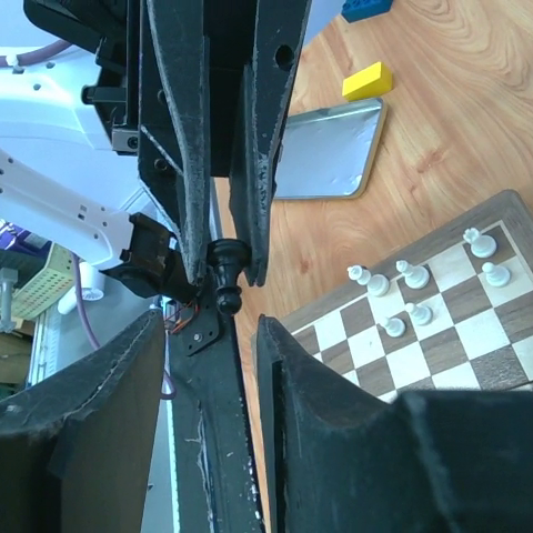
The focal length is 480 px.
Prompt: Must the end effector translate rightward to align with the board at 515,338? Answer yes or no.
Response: Yes.

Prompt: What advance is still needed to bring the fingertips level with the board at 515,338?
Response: About 3.5 inches.

